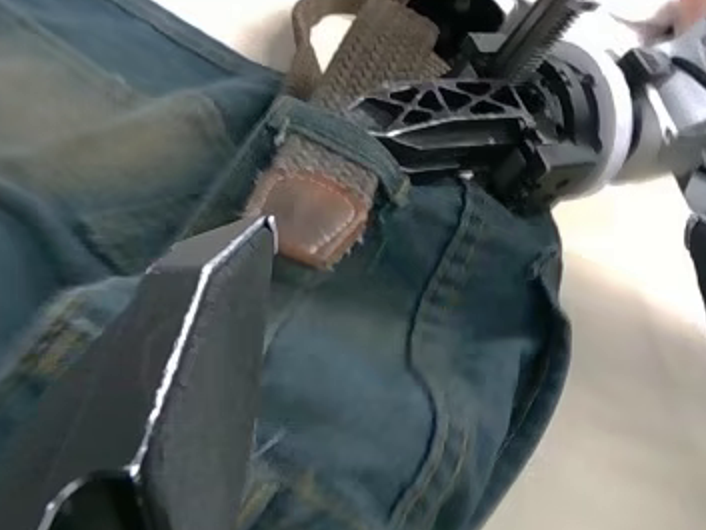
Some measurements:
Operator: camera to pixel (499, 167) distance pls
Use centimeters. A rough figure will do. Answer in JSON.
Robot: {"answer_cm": 30}
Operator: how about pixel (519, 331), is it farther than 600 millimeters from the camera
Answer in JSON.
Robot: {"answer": false}
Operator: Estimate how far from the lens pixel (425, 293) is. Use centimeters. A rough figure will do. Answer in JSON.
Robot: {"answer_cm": 28}
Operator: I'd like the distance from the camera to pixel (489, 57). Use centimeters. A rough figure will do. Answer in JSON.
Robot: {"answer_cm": 31}
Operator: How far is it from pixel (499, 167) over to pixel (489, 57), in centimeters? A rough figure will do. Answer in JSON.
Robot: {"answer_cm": 5}
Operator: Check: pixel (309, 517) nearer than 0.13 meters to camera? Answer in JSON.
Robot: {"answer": false}
